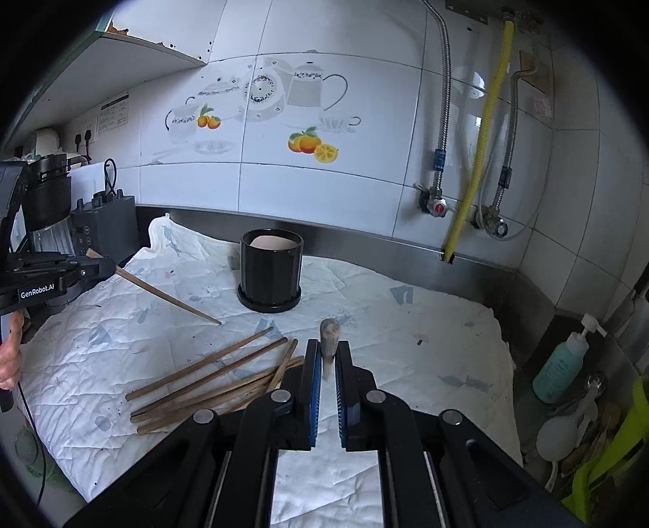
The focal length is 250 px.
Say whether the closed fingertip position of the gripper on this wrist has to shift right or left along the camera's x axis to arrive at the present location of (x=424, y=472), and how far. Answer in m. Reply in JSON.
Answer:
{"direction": "right", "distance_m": 0.020}

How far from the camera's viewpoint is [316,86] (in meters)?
0.371

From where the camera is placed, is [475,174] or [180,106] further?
[180,106]

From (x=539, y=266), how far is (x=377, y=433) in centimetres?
55.6

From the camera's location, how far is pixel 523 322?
1.286ft

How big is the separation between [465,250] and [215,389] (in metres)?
0.516

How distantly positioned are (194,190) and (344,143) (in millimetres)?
355

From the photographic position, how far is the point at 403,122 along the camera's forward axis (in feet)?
1.256

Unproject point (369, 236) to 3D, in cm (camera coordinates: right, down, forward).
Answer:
(8.4, -8.6, 47.0)

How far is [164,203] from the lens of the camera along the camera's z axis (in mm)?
524

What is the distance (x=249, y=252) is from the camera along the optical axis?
0.365m

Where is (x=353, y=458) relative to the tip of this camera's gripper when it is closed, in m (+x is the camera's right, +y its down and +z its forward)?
(0.026, 0.141, 0.073)

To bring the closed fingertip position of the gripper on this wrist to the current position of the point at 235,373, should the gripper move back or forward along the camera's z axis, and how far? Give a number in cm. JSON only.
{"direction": "forward", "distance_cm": 15.1}

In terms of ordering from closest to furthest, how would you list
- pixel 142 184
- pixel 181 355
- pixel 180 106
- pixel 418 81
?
pixel 181 355 → pixel 418 81 → pixel 180 106 → pixel 142 184

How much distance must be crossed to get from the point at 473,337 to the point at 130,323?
0.584m

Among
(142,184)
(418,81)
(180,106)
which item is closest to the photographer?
(418,81)

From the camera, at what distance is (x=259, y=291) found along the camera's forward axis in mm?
391

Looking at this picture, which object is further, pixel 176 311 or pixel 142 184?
pixel 142 184

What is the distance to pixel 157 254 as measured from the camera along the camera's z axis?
1.668 ft

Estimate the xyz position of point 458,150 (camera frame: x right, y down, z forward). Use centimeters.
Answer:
(25.8, -25.1, 38.5)

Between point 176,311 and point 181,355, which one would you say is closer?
point 181,355

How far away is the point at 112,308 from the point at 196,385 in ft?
0.826

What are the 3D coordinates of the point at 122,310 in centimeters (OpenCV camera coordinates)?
(-35.4, 5.1, 32.6)

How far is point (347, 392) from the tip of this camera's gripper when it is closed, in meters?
0.055

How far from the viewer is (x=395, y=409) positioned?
0.209ft

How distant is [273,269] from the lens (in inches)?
14.63

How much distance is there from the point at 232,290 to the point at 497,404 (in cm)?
48.6
